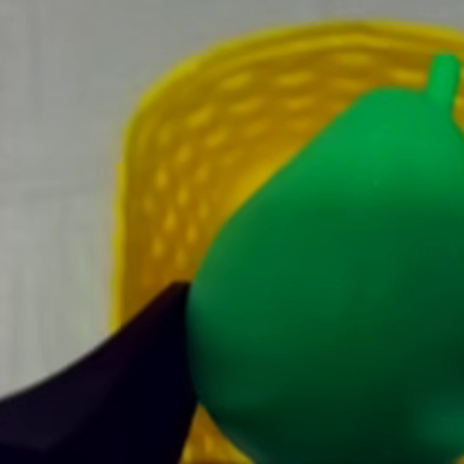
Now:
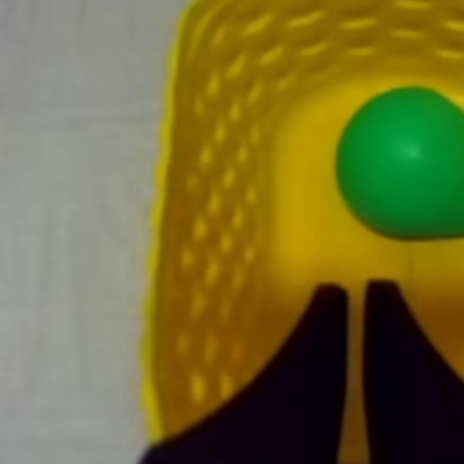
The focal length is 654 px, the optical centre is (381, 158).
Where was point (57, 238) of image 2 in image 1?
[26, 307]
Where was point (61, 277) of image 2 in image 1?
[32, 344]
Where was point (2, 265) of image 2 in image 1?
out of view
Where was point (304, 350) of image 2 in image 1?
on the gripper
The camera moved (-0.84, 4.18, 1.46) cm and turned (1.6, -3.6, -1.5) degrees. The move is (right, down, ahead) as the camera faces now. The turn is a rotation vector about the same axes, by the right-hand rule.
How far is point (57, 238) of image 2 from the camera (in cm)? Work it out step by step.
In image 1: (26, 307)
Lens distortion: too large to triangulate
Depth by eye ≈ 28.9 cm
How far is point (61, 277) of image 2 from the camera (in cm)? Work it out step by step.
In image 1: (32, 344)
Lens distortion: too large to triangulate
Depth by eye ≈ 28.2 cm
